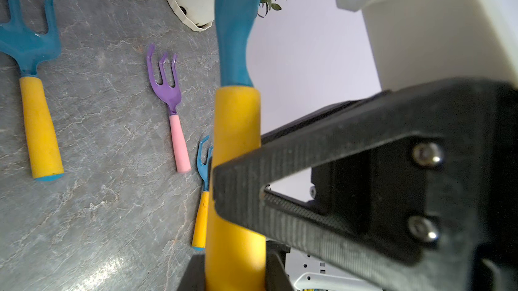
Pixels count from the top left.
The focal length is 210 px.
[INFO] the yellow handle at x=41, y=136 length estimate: 10.3 cm.
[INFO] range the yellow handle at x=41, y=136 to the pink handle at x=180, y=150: 19.2 cm.
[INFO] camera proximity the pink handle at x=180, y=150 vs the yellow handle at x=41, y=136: The yellow handle.
